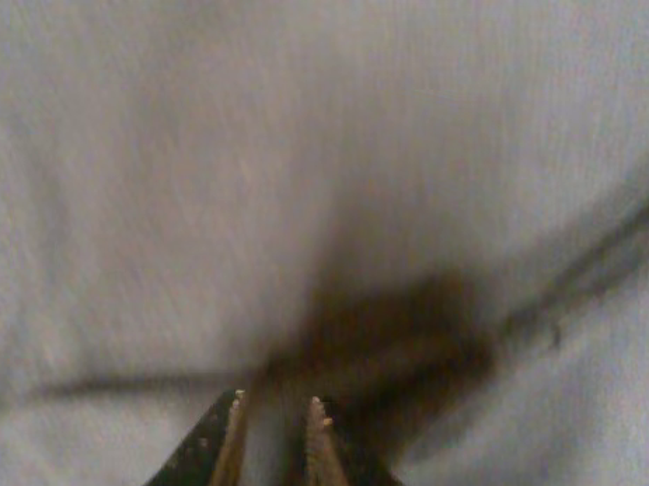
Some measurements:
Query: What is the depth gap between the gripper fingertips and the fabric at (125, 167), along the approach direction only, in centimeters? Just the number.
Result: 8.0
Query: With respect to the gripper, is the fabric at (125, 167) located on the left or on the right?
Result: left
